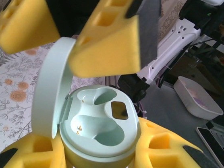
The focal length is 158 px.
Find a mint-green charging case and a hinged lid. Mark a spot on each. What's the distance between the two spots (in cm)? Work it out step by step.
Mint-green charging case: at (98, 123), depth ≈ 7.8 cm
Hinged lid: at (48, 91), depth ≈ 6.4 cm
Offset in the image plane ≈ 2.7 cm
Depth offset = 7.8 - 6.4 = 1.4 cm
Total distance = √(offset in the image plane² + depth offset²) = √(2.7² + 1.4²) = 3.0 cm
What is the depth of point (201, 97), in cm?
81.8
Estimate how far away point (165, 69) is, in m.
0.78
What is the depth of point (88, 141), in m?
0.07
